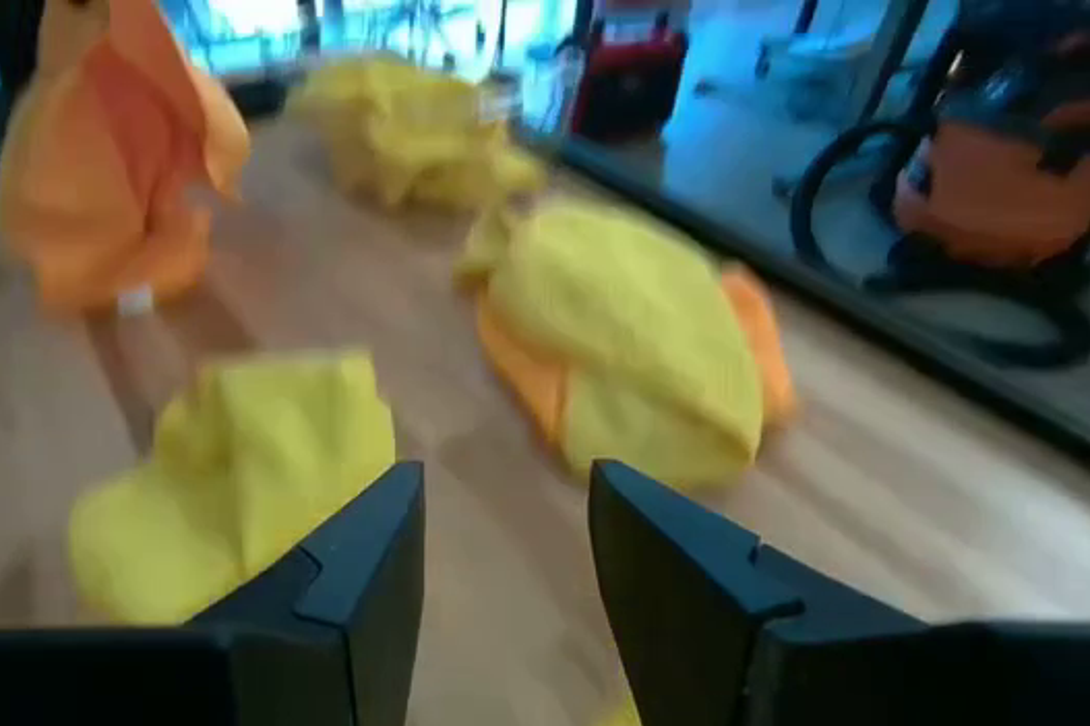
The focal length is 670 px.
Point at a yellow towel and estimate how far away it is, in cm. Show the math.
Position in the image: (278, 433)
Edges: (82, 593), (369, 359)
Size in the image = √((369 - 82)² + (593 - 359)²) = 370 px
True size ≈ 15.5 cm
Depth = focal length · true size / size in the image = 670 · 15.5 / 370 = 28.1 cm
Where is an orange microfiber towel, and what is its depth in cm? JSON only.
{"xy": [125, 127], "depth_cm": 40.6}
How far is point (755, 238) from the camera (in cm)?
49.6
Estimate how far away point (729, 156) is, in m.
2.726
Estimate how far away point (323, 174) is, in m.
0.593
